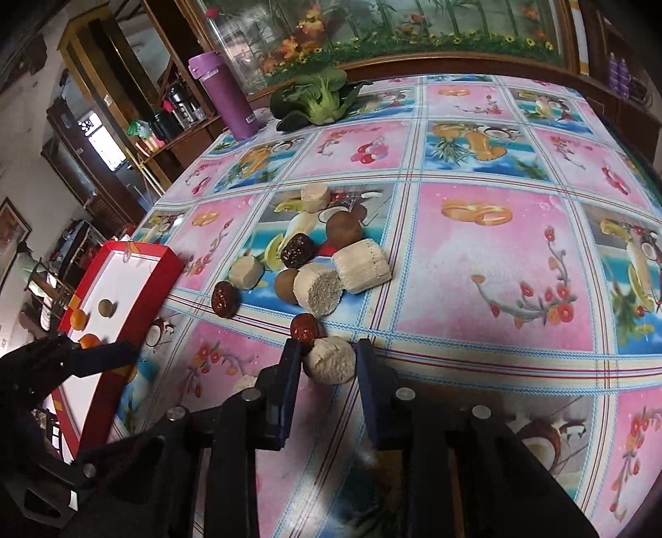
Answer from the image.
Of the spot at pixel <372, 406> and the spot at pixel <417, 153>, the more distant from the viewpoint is the spot at pixel <417, 153>.
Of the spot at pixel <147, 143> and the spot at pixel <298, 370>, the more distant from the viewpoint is the spot at pixel <147, 143>.
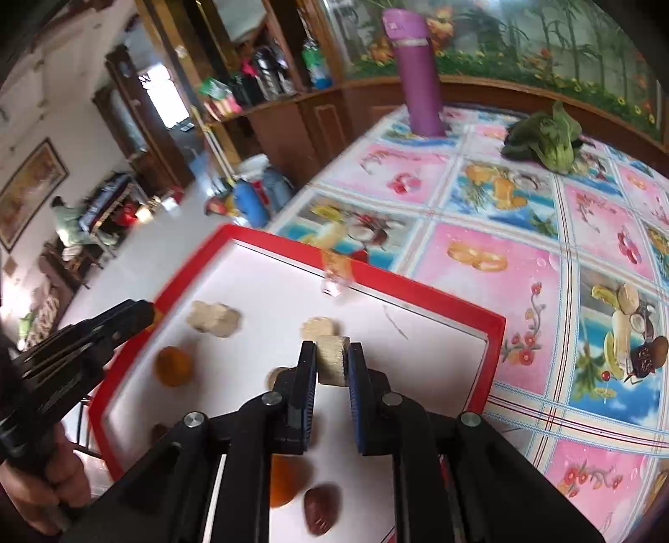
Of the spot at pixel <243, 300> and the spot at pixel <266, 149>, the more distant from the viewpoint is the spot at pixel <266, 149>.
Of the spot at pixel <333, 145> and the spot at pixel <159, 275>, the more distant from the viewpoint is the spot at pixel <159, 275>.
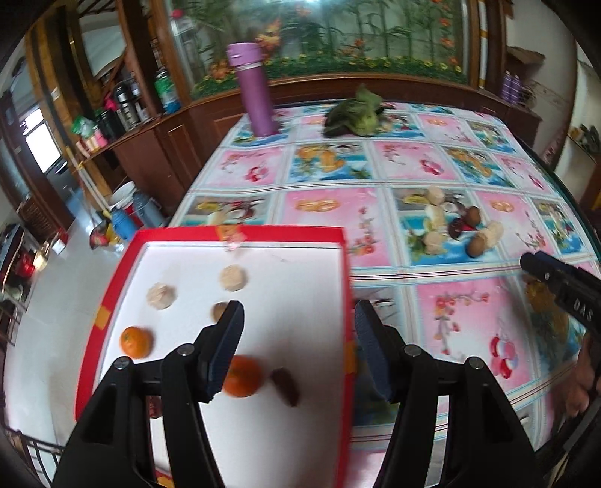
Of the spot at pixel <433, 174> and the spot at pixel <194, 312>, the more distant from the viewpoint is the spot at pixel <433, 174>.
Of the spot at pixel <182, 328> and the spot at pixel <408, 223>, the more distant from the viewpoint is the spot at pixel <408, 223>.
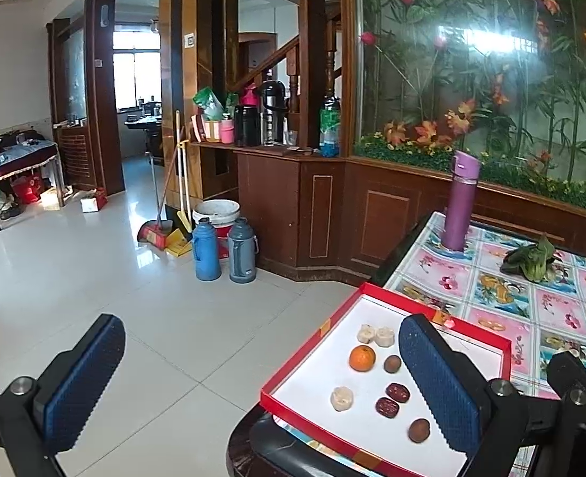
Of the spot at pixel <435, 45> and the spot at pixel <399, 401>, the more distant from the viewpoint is the spot at pixel <435, 45>.
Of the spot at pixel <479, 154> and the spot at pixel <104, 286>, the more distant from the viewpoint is the spot at pixel <104, 286>.
